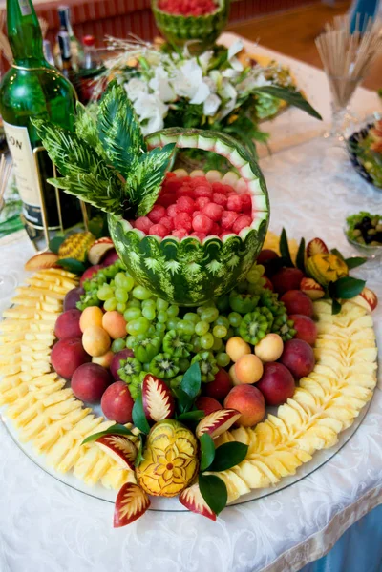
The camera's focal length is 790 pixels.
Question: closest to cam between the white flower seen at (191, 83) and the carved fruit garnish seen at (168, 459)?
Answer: carved fruit garnish

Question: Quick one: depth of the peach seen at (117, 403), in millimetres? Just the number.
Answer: 1227

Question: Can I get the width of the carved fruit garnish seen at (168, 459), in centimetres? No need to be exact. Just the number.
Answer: 8

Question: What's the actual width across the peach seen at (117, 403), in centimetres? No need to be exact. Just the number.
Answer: 6

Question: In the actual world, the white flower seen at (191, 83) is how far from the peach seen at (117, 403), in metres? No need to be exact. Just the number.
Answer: 0.79

